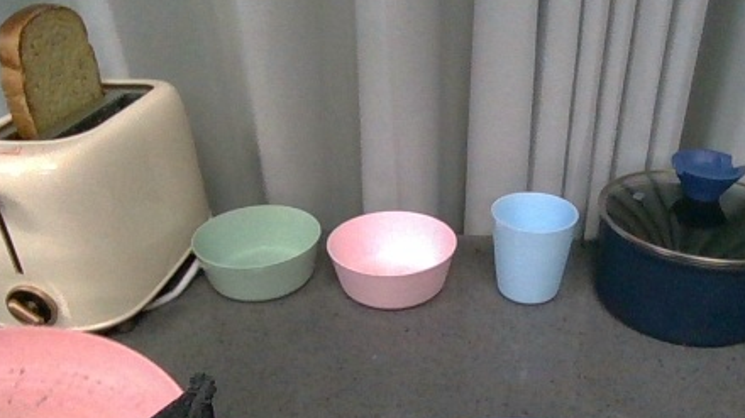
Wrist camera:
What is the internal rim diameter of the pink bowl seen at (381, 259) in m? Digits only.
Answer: 0.11
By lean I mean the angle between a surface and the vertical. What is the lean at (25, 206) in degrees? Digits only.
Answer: 4
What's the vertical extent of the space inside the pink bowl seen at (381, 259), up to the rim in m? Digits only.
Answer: 0.04
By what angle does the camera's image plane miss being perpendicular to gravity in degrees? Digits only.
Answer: 62
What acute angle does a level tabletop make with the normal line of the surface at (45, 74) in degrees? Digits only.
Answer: 1
